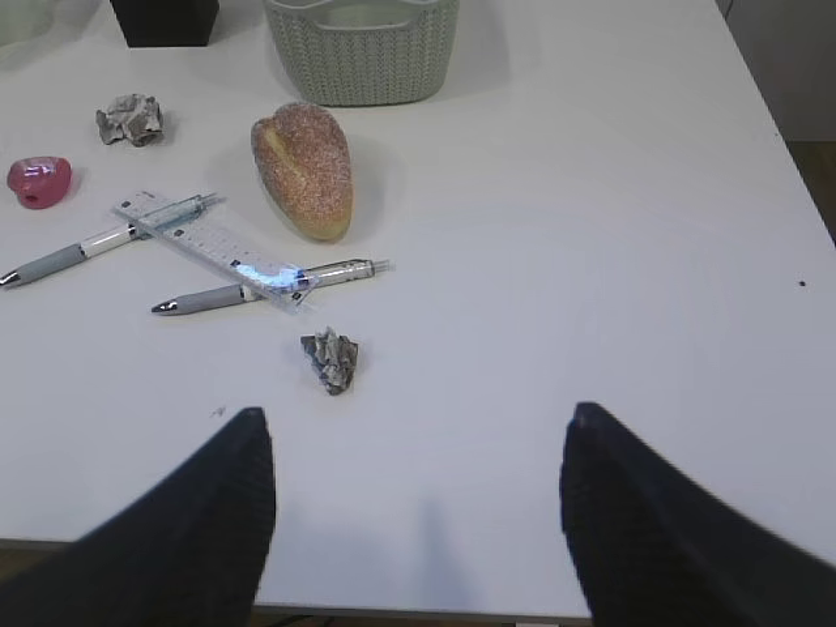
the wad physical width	2.8 cm
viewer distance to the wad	35.9 cm
